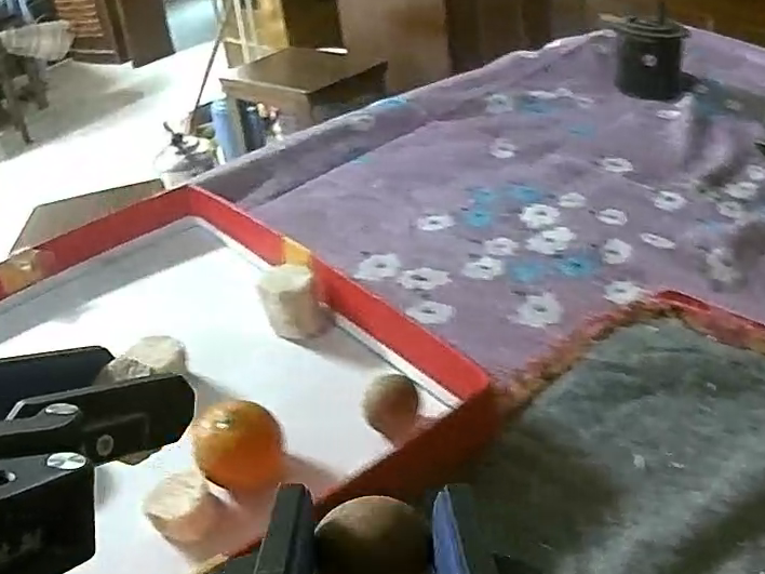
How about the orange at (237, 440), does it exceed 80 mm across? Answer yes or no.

no

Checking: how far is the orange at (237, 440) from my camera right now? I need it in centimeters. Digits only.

22.6

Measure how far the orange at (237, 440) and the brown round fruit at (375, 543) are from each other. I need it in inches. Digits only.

4.6

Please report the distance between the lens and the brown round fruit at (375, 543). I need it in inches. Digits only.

4.6

